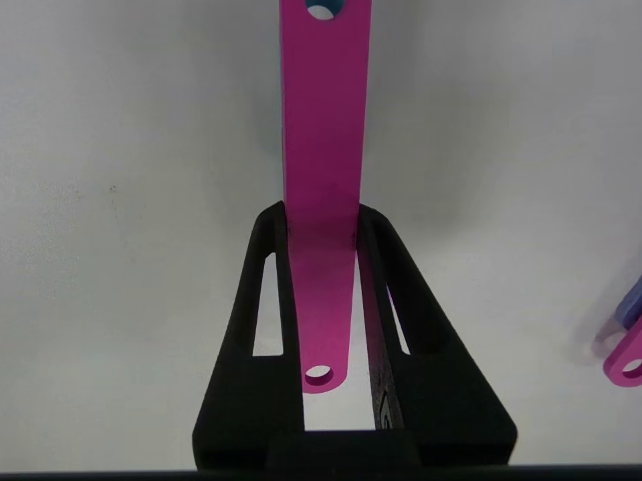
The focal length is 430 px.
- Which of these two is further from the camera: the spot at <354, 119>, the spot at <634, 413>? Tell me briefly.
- The spot at <634, 413> is the more distant one.
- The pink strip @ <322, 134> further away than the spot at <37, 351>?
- Nope
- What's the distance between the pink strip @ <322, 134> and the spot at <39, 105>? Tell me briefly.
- Around 8.5 centimetres, point to point.
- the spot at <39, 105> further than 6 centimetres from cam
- Yep
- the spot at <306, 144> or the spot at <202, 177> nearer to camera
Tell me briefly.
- The spot at <306, 144>, by the look of it.
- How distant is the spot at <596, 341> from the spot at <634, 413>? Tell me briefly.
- Straight line: 5.1 centimetres.
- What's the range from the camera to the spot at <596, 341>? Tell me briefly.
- Roughly 17.6 centimetres.
